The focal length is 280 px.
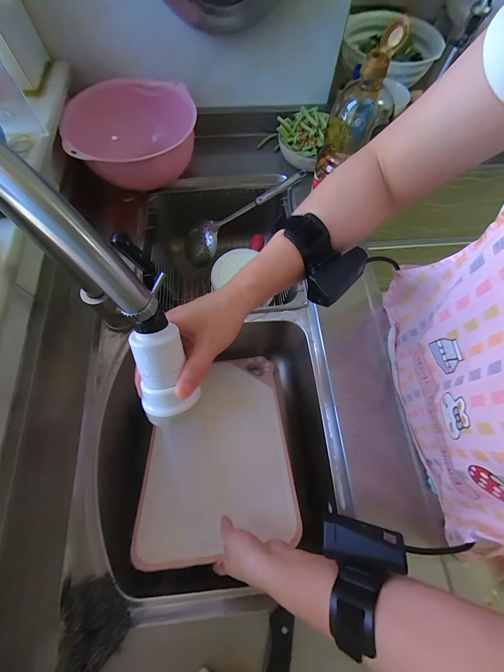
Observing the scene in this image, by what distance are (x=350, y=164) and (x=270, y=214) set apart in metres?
0.409

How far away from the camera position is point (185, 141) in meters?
0.497

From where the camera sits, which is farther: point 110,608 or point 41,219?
point 110,608

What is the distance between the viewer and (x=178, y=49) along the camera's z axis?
0.526 metres

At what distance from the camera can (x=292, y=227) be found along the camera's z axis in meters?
0.278

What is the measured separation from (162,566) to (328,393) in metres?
0.348

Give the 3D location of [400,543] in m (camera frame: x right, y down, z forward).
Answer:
(0.132, 0.185, 0.244)

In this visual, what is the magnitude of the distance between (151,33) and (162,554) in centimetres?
80.6

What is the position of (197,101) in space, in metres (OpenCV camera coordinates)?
(-0.115, -0.498, 0.586)

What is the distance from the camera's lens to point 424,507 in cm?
42.9

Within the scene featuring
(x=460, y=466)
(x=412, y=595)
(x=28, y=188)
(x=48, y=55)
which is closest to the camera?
(x=28, y=188)

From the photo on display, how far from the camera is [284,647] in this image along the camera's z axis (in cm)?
31.8

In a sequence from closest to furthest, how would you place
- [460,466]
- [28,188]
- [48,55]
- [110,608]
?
1. [28,188]
2. [460,466]
3. [110,608]
4. [48,55]

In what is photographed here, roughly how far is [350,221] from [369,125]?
0.827 feet

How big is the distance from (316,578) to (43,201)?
36.3 cm

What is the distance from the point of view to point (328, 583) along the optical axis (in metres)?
0.249

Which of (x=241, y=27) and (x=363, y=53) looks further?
(x=363, y=53)

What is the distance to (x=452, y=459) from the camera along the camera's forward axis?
10.85 inches

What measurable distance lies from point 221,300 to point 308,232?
0.111m

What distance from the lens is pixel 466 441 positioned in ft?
0.787

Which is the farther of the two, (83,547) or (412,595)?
(83,547)

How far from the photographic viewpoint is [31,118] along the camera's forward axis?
0.426 m

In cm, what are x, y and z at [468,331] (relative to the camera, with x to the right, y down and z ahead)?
(19.0, -0.4, 24.3)
